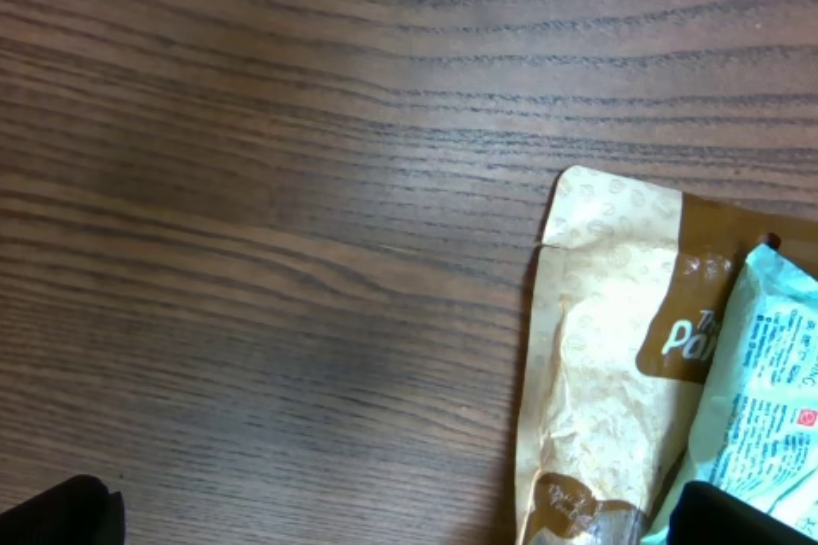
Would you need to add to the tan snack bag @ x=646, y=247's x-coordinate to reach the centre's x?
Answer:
no
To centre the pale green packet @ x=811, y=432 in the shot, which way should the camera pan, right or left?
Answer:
right
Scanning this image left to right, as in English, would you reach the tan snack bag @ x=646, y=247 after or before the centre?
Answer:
after
